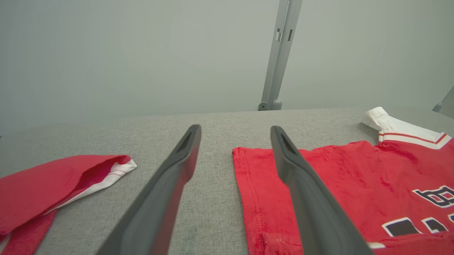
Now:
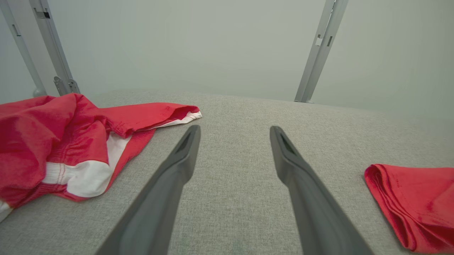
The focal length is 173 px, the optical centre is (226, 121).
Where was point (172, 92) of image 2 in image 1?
[100, 125]
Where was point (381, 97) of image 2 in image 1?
[345, 87]
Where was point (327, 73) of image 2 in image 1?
[291, 69]
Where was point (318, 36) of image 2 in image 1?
[278, 30]
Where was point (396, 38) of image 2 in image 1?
[355, 26]
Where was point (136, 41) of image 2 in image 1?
[55, 54]
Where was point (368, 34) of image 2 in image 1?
[328, 24]
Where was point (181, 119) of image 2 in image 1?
[100, 181]
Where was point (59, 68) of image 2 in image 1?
out of view
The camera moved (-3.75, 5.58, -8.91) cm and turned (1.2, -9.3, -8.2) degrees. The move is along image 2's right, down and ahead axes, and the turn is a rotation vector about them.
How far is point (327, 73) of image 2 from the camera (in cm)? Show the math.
In image 1: (291, 69)
Lens distortion: small
Without the rotation = (291, 69) rotated by (-1.2, 9.3, 8.2) degrees = (332, 81)
Disparity in y = 81 − 73 = 8 px, too small to triangulate
Depth by eye ≈ 68.4 cm
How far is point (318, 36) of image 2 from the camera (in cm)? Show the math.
In image 1: (278, 30)
Lens distortion: small
Without the rotation = (278, 30) rotated by (-1.2, 9.3, 8.2) degrees = (323, 39)
Disparity in x = 323 − 318 = 5 px, too small to triangulate
Depth by eye ≈ 60.8 cm
